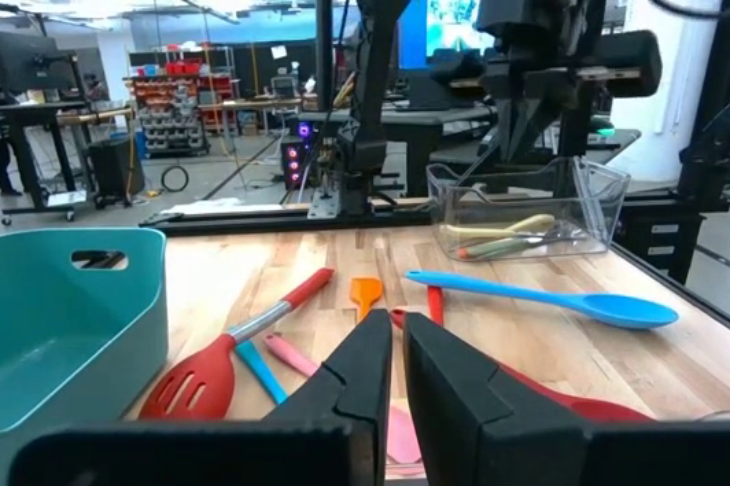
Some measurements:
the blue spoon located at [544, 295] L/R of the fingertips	Right
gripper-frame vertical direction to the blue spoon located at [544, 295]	Down
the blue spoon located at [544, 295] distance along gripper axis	0.35 metres
